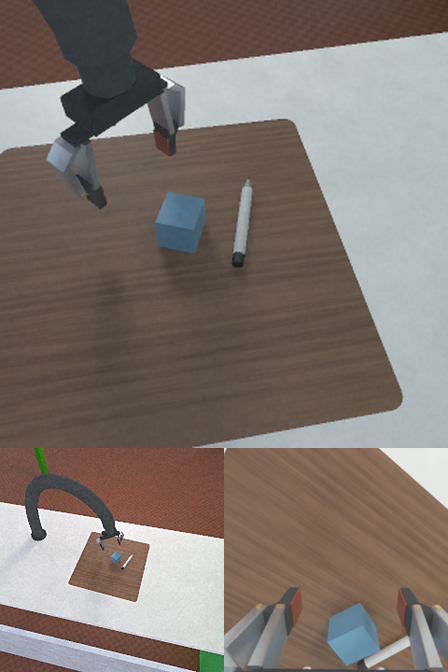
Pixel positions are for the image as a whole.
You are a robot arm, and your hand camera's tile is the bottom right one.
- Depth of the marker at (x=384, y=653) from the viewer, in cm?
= 26.3
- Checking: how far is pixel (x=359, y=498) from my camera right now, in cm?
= 19.9
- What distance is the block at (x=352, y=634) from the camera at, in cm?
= 21.4
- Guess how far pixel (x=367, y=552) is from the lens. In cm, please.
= 22.1
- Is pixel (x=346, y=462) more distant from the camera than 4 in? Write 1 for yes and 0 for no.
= 1
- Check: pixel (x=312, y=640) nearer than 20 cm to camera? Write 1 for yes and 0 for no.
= 0
